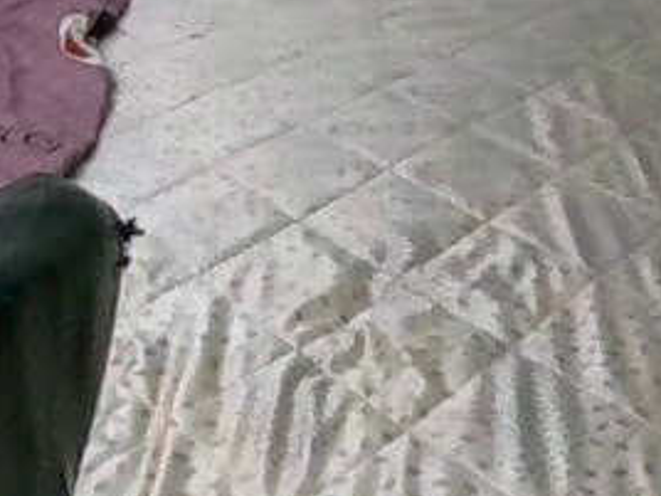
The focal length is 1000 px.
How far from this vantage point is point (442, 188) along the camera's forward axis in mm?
763

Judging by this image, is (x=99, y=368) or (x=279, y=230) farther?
(x=279, y=230)

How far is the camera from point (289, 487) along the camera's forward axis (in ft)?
1.810

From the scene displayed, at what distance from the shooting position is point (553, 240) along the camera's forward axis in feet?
2.344

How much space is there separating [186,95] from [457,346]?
1.193 feet

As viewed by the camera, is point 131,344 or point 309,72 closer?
point 131,344

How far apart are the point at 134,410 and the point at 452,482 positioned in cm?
18.7

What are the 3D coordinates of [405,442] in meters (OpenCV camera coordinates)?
(0.043, 0.110, 0.574)

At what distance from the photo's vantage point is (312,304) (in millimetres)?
662

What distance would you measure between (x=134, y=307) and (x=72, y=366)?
1.908ft

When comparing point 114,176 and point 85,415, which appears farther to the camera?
point 114,176

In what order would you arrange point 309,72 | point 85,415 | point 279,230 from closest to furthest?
point 85,415
point 279,230
point 309,72

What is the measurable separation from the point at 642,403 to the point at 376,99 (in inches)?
14.71

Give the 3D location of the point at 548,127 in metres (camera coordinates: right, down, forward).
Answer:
(0.183, -0.101, 0.831)

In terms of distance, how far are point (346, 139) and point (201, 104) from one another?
132 millimetres

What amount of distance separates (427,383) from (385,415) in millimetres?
36

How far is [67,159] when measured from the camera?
0.770 metres

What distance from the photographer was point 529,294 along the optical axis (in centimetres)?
67.0

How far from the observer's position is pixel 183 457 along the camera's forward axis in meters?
0.567

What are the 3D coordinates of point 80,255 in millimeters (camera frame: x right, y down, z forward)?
(-22, 1, 89)

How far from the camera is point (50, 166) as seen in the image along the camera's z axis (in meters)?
0.748

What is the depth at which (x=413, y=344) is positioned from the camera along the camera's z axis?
635 mm

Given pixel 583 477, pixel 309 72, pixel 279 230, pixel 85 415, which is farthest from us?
pixel 309 72
